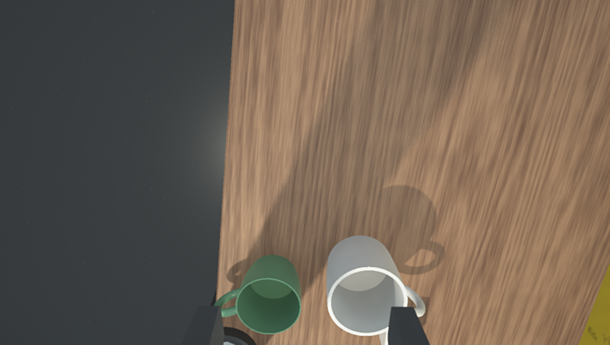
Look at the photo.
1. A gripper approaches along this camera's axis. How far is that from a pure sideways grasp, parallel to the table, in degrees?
72°
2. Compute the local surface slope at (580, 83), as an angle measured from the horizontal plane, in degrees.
0°
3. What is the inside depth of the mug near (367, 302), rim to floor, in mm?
79 millimeters
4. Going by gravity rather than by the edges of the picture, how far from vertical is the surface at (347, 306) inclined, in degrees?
2°
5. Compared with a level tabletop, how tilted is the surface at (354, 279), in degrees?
0°
